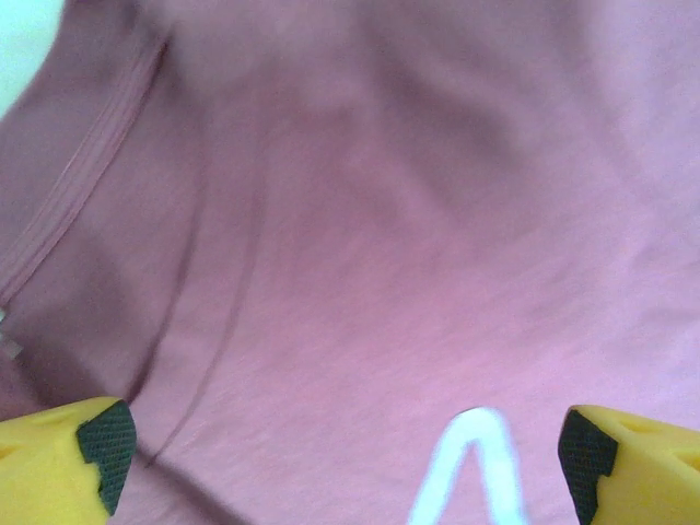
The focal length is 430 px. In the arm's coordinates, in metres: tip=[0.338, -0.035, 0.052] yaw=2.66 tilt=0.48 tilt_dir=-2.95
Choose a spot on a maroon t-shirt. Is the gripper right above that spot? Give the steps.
Maroon t-shirt: pixel (312, 230)
Going straight down, the gripper lands at: (297, 359)
Error right in the image ≈ 0.004 m
Error up in the image ≈ 0.039 m
Image right, in the arm's axes = (cos(yaw), sin(yaw)) = (cos(2.66), sin(2.66)) = (-0.886, 0.463)
Image up, in the arm's axes = (-sin(yaw), cos(yaw)) = (-0.463, -0.886)
Move = error right × image right + error up × image up = 0.004 × (-0.886, 0.463) + 0.039 × (-0.463, -0.886) = (-0.022, -0.033) m
Target = tip + move = (0.338, -0.035) + (-0.022, -0.033) = (0.316, -0.068) m
Length of the move = √((-0.022)² + (-0.033)²) = 0.040 m
Lined up (within 0.02 m)? 0.040 ≥ 0.02, so no
